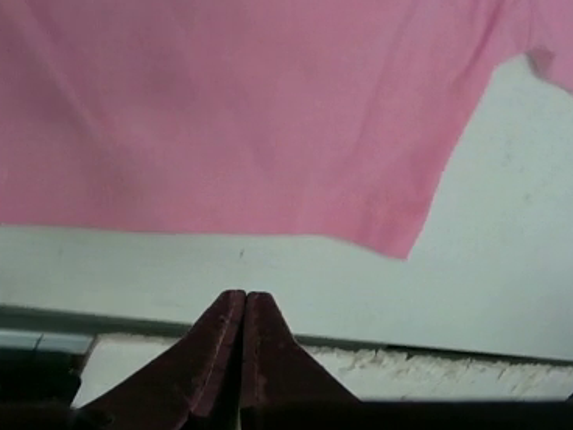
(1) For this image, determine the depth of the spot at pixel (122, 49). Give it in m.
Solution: 0.180 m
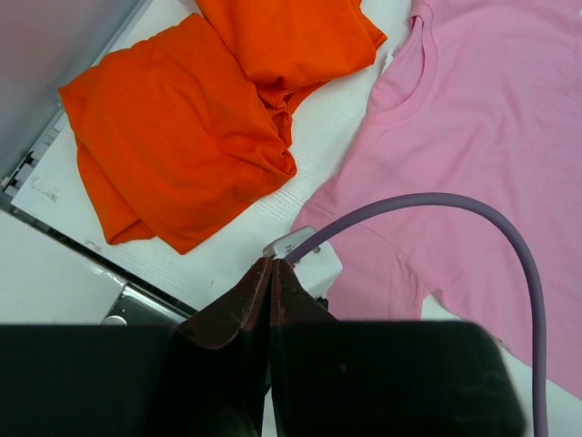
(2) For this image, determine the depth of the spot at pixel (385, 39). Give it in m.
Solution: 0.424 m
